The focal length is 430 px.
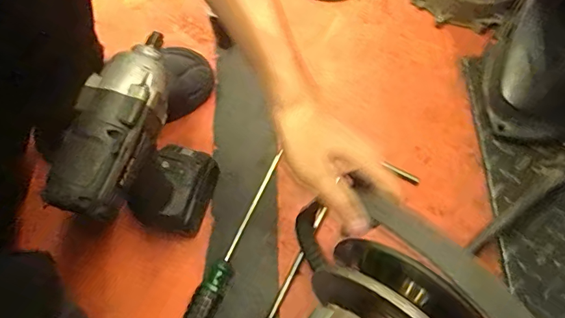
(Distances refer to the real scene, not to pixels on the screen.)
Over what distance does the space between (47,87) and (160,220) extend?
0.192 metres

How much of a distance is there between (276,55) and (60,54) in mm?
233

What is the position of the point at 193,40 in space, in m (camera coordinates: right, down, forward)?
(-0.146, -0.196, 0.712)

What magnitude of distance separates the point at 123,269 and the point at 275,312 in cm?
21.2

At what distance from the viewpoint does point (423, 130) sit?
63.2 cm

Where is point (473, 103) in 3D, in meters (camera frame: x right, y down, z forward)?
(0.282, -0.082, 0.636)

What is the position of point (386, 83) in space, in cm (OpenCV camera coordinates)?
(16.2, -11.8, 67.1)

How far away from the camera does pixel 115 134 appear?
0.368 m

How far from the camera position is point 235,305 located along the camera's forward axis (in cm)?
55.2

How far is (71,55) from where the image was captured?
43.5 centimetres

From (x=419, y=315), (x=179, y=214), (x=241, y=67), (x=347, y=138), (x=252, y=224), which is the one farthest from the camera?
(x=241, y=67)

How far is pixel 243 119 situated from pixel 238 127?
14mm

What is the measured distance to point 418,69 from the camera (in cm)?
67.4

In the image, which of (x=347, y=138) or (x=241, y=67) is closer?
(x=347, y=138)

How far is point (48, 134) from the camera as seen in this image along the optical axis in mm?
431

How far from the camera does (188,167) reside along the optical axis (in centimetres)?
54.0

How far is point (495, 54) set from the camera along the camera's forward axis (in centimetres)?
61.7

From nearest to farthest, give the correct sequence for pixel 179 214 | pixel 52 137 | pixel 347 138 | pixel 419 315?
pixel 419 315
pixel 347 138
pixel 52 137
pixel 179 214

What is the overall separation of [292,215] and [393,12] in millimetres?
375

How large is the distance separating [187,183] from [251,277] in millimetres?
150

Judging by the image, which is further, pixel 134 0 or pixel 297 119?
pixel 134 0

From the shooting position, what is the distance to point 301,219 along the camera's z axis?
0.495 m

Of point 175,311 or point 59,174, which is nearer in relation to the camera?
point 59,174
